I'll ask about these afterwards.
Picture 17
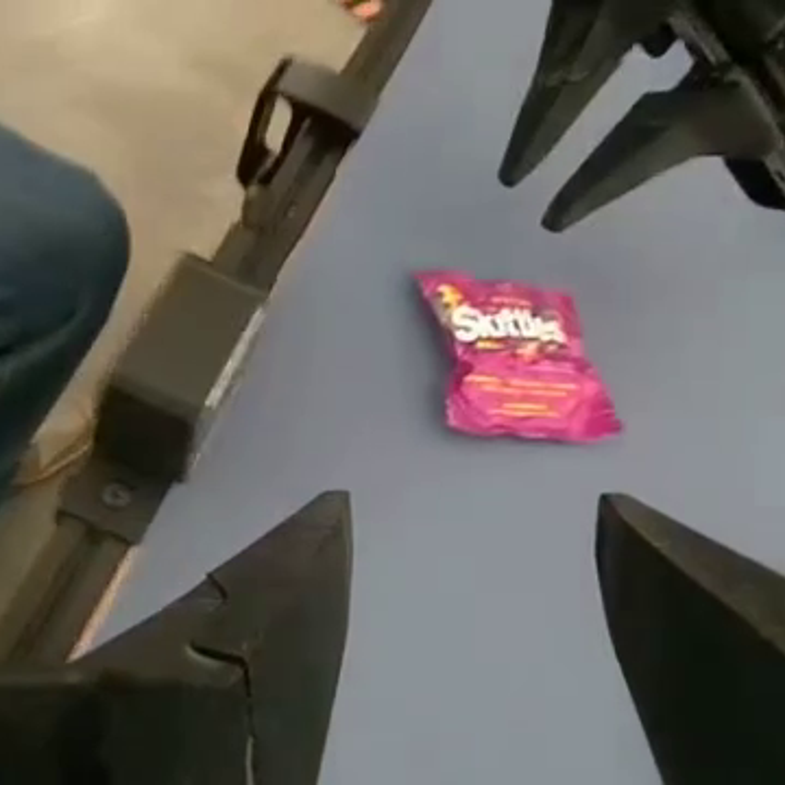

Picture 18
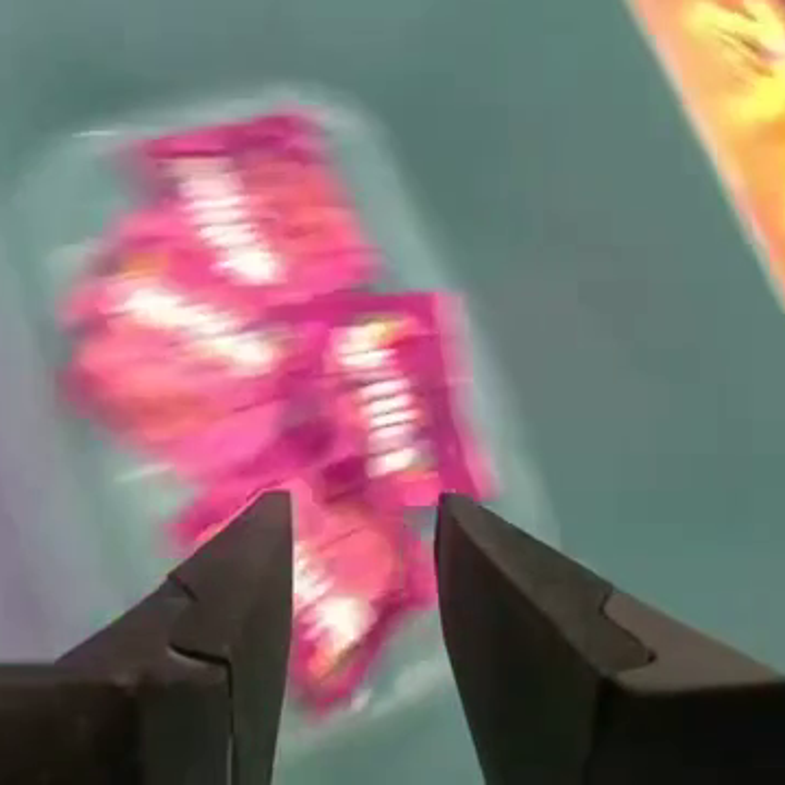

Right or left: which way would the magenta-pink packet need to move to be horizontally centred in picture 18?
right
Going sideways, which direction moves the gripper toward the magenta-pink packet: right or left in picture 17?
right
